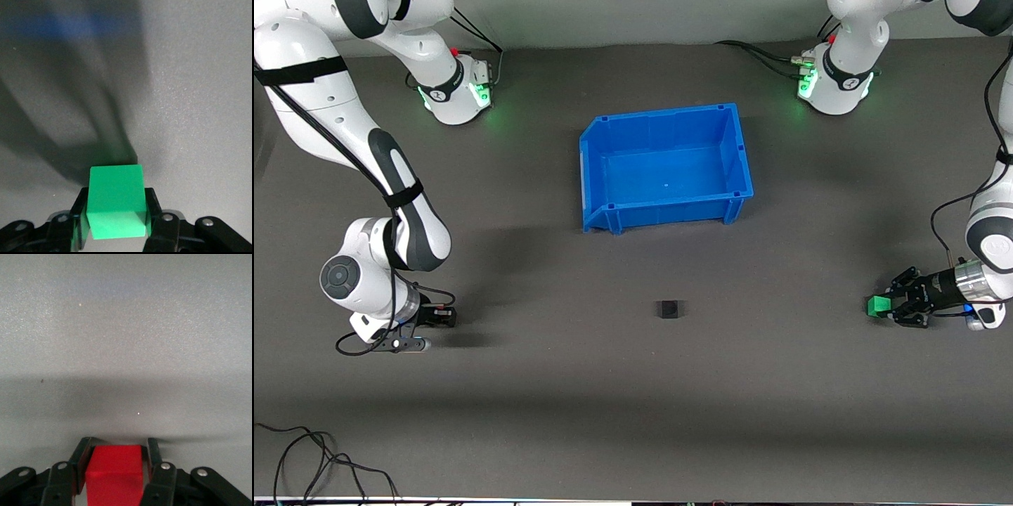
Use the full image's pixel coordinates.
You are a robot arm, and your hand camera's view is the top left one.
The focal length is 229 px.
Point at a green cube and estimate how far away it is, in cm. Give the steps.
Pixel: (117, 201)
Edge pixels: (114, 166), (117, 238)
Size in pixels = sqrt((117 - 114)^2 + (238 - 166)^2) = 72 px
Real size ≈ 4.6 cm
Distance = focal length * real size / size in pixels = 229 * 4.6 / 72 = 14.6 cm
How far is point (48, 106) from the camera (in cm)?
11.5
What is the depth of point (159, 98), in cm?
12.5
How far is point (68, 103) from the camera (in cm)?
11.7
